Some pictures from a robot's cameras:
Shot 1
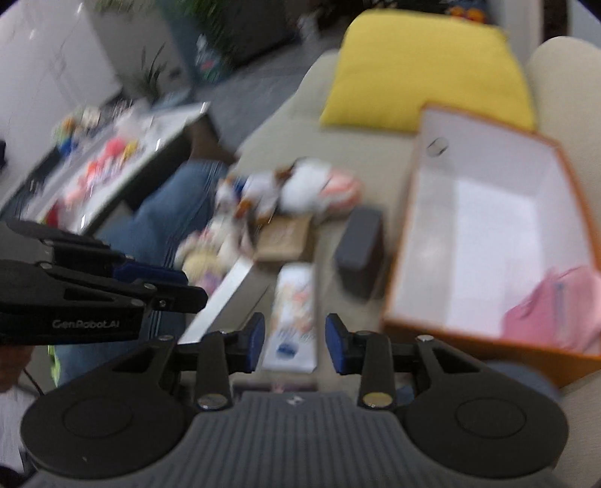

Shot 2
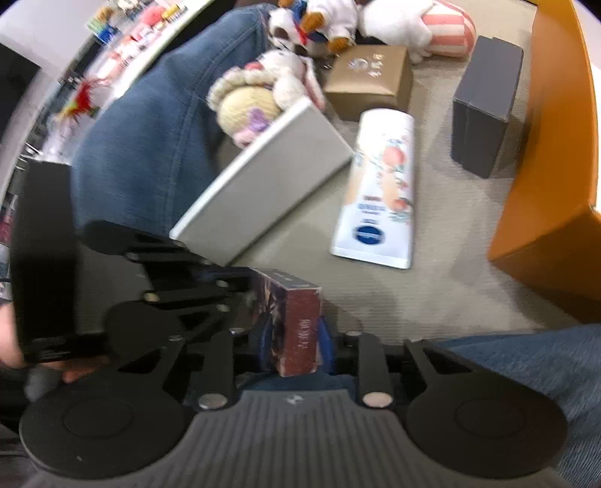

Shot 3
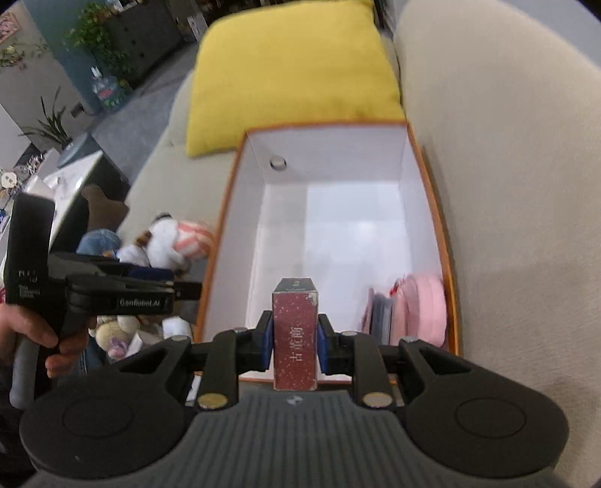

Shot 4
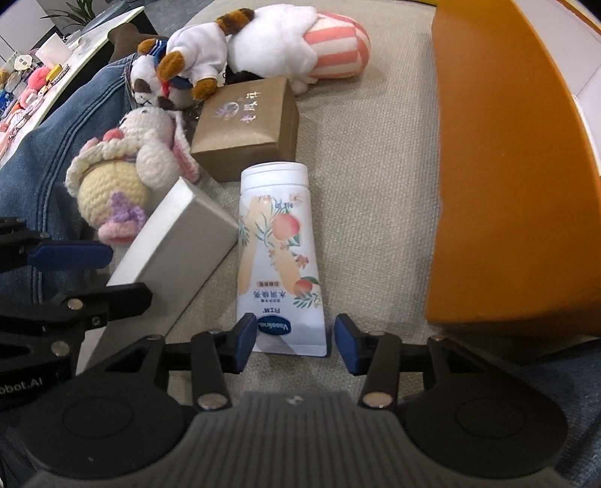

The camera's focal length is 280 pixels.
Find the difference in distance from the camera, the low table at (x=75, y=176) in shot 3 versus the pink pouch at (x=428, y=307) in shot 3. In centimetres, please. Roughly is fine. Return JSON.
{"result_cm": 58}

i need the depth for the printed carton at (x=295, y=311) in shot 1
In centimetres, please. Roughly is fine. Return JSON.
{"result_cm": 29}

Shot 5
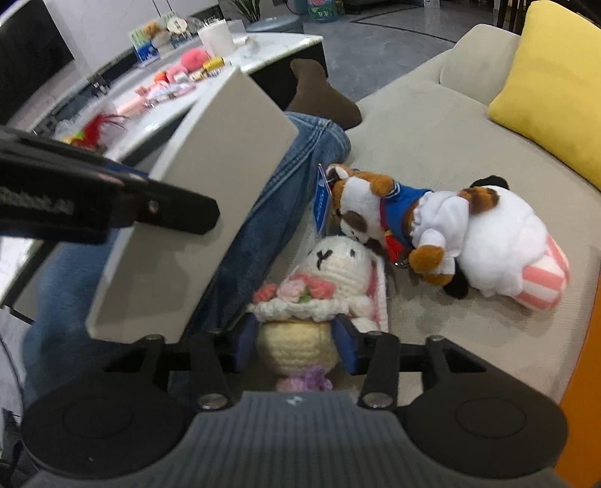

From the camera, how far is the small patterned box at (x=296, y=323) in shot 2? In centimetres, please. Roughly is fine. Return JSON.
{"result_cm": 13}

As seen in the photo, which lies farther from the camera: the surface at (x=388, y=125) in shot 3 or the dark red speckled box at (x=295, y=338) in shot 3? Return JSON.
{"result": "surface at (x=388, y=125) in shot 3"}

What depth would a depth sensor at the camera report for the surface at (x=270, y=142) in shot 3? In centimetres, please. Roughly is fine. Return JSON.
{"result_cm": 35}

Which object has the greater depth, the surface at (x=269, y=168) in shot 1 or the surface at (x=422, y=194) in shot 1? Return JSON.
{"result": "surface at (x=269, y=168) in shot 1"}

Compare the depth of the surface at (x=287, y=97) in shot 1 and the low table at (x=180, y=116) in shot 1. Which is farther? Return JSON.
{"result": "surface at (x=287, y=97) in shot 1"}

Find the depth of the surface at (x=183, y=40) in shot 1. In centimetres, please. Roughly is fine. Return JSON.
{"result_cm": 206}

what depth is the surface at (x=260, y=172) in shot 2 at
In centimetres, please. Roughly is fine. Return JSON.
{"result_cm": 18}

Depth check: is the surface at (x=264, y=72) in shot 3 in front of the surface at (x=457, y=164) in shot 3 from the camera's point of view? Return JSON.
{"result": false}

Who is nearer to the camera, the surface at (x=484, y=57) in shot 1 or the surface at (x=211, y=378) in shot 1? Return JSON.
{"result": "surface at (x=211, y=378) in shot 1"}

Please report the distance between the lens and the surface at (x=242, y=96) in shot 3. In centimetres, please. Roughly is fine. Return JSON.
{"result_cm": 46}

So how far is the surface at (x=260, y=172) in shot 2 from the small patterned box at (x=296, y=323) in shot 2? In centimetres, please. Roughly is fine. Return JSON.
{"result_cm": 11}

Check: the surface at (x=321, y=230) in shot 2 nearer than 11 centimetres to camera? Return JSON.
{"result": false}

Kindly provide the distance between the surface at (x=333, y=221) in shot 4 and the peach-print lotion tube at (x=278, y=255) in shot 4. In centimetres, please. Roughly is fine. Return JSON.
{"result_cm": 4}

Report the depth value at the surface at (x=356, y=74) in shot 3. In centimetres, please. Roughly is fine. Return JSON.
{"result_cm": 40}

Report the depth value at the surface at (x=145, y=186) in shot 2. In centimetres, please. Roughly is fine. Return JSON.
{"result_cm": 22}

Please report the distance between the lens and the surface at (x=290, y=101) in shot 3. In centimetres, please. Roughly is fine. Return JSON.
{"result_cm": 43}

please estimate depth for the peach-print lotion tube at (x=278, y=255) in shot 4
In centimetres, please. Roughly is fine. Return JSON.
{"result_cm": 15}

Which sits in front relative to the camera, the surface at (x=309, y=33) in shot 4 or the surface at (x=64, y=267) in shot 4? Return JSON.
{"result": "surface at (x=64, y=267) in shot 4"}

